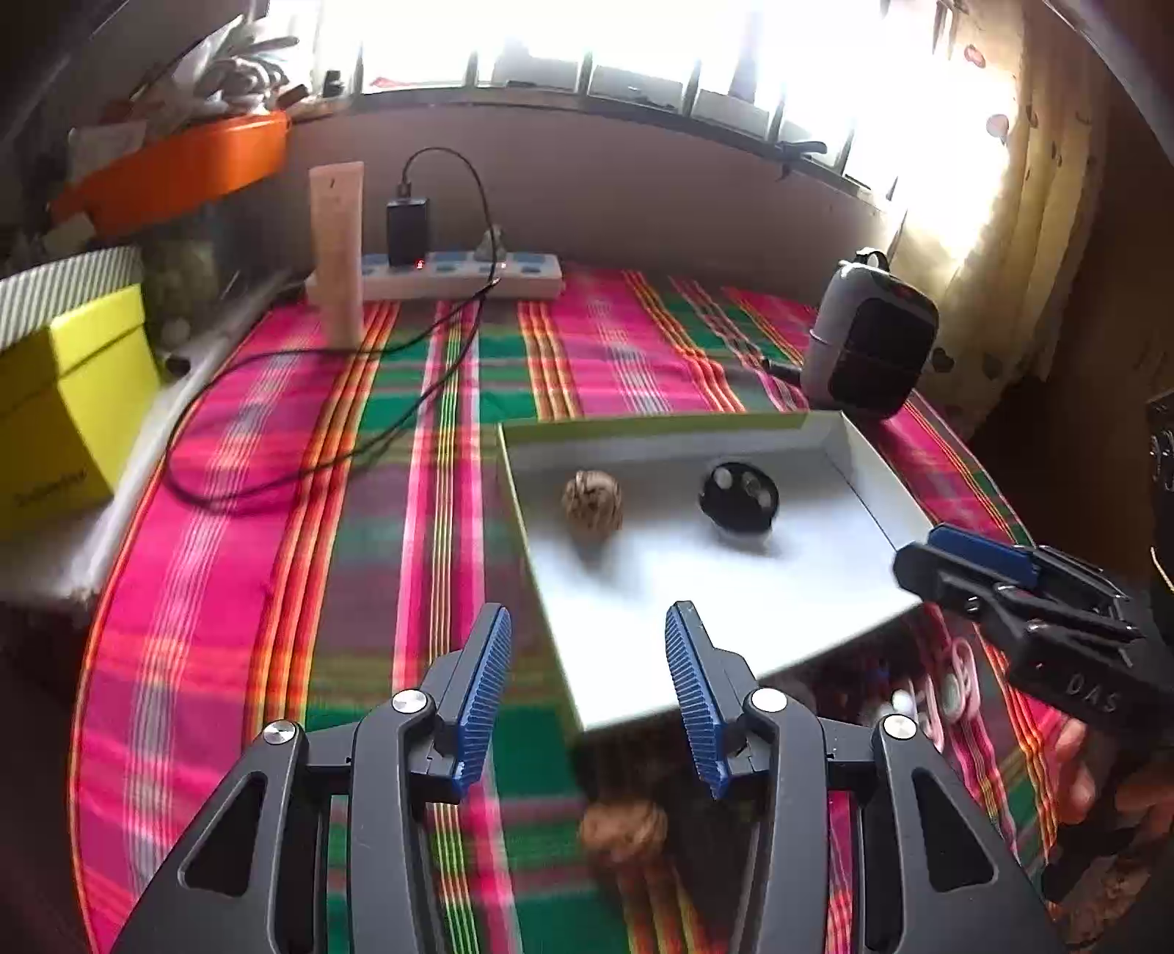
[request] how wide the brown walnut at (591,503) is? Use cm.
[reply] 2.7cm
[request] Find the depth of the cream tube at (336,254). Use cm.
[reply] 25.1cm
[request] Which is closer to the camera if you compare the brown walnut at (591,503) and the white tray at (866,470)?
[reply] The brown walnut
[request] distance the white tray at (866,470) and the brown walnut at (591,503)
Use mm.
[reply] 204mm
